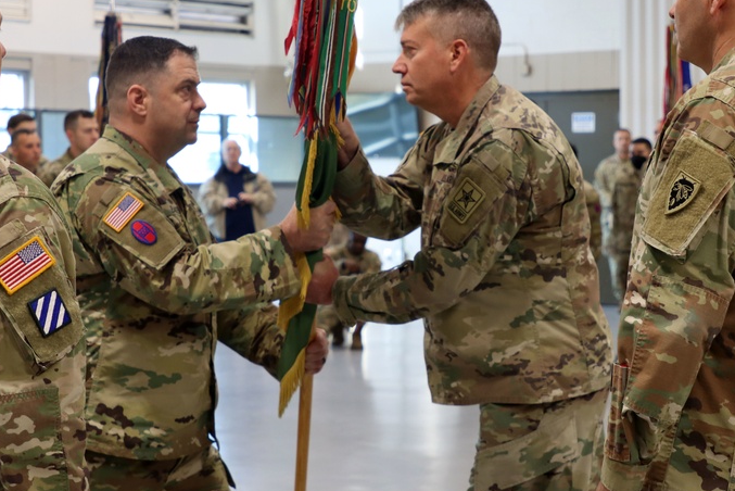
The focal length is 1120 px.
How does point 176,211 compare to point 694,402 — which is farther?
point 176,211

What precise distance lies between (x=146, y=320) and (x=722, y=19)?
1.42m

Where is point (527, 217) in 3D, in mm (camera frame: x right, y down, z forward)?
(394, -69, 2768)

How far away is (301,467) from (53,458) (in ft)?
3.83

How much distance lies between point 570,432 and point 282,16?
11856 millimetres

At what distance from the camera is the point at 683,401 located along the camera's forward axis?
1.85 m

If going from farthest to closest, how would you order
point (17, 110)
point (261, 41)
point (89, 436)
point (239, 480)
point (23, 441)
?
point (261, 41), point (17, 110), point (239, 480), point (89, 436), point (23, 441)

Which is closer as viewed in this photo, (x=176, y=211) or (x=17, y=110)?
(x=176, y=211)

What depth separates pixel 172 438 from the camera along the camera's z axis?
8.50 feet

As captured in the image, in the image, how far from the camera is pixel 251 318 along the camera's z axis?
3.01 meters

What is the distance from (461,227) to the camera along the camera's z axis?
270 centimetres

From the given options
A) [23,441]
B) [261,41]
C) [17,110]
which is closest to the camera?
[23,441]

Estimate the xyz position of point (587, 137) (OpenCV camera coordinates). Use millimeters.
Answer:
(2373, -1165, 12078)

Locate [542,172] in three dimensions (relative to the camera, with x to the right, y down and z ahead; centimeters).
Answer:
(43, -18, 277)

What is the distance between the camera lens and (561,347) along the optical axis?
9.19ft

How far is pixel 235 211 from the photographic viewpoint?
10402 mm

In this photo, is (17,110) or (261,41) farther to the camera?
(261,41)

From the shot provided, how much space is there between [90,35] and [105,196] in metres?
9.99

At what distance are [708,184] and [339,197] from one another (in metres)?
1.22

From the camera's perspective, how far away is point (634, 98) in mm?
11590

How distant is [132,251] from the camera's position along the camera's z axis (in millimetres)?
2483

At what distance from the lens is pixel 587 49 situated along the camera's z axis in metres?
12.0

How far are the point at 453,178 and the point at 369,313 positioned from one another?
16.1 inches
